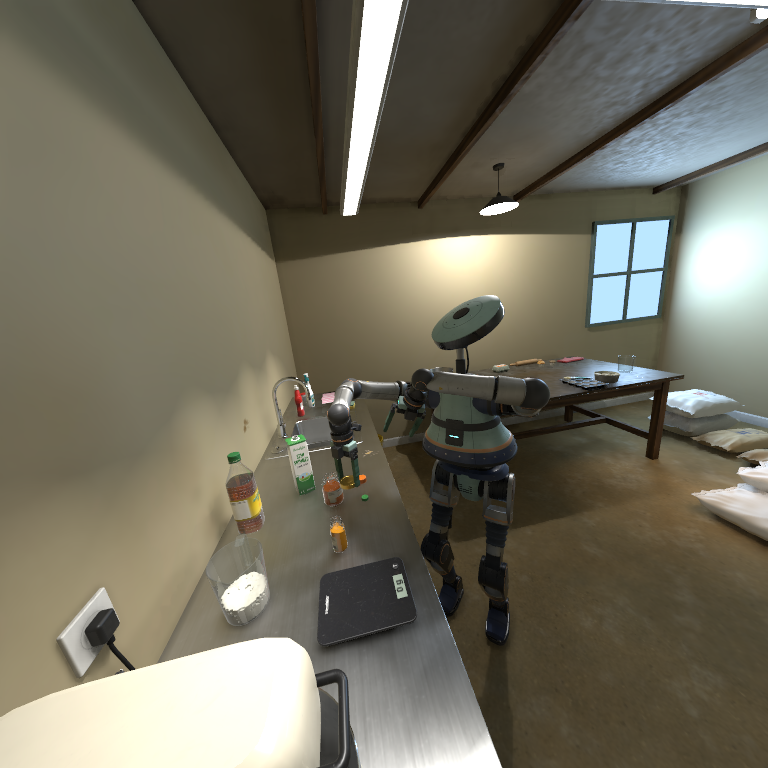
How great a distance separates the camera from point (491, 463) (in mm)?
1066

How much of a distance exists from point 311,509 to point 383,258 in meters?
2.571

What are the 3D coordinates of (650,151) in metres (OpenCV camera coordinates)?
(2.188, -1.909, 2.310)

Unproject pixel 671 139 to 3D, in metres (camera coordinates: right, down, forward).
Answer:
(2.196, -1.868, 2.150)

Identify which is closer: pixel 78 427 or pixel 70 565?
pixel 70 565

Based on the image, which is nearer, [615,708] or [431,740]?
[431,740]

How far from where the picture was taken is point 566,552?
176.0cm

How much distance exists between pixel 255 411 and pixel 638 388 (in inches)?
116.36

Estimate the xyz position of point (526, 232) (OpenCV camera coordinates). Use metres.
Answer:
(1.563, -1.661, 3.086)

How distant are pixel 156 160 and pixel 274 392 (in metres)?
1.053

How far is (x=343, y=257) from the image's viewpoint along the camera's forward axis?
2.825m

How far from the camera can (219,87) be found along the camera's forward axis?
1238mm

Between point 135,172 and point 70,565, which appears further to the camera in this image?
point 135,172

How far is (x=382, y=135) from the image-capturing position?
1.705m

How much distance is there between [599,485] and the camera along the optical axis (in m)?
2.320

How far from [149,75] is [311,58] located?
562 mm

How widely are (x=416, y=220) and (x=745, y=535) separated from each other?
3.413 metres

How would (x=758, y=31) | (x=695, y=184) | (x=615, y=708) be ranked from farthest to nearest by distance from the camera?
1. (x=695, y=184)
2. (x=758, y=31)
3. (x=615, y=708)

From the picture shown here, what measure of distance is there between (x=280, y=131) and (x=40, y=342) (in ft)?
5.702

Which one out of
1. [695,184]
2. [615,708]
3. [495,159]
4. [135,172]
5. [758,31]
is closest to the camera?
[135,172]

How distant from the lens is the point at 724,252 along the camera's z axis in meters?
3.010

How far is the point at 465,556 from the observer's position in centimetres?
181.0

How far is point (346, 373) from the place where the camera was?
3.100 m
